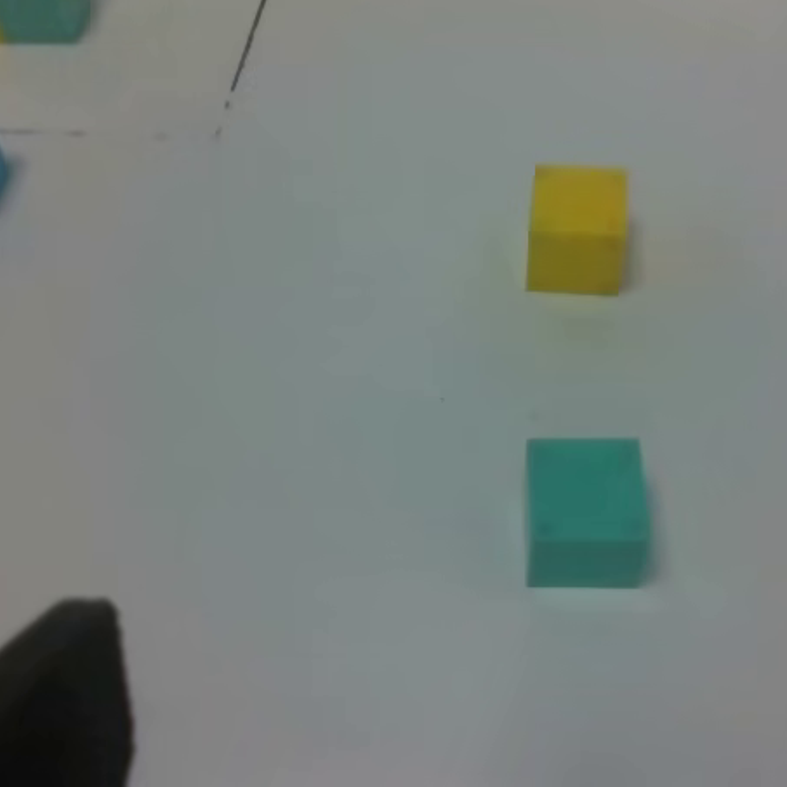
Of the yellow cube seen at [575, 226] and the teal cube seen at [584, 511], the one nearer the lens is the teal cube.
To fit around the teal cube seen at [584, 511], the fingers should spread 4.3 centimetres.
